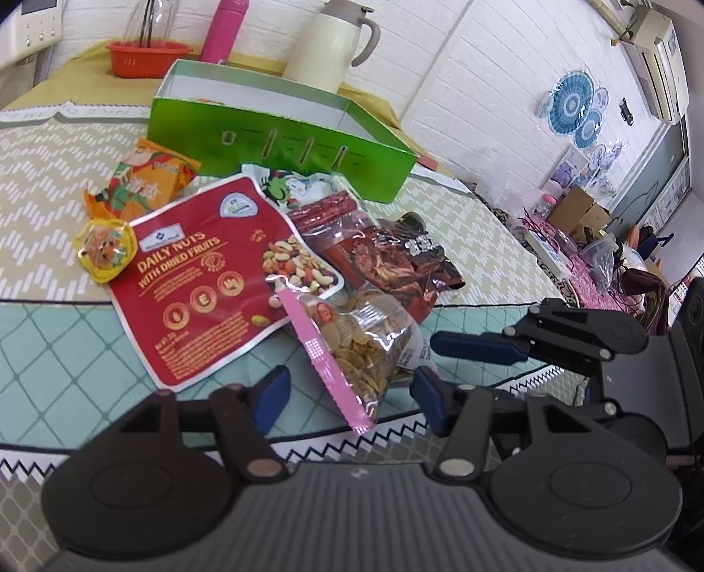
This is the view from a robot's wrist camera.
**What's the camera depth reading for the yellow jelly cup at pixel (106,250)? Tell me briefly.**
It's about 141 millimeters away.

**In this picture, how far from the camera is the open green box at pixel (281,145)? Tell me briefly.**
I'd say 271 millimeters.

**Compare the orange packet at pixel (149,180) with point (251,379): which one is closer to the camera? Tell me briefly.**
The nearer one is point (251,379).

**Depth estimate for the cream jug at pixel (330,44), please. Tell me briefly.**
The depth is 531 millimeters.

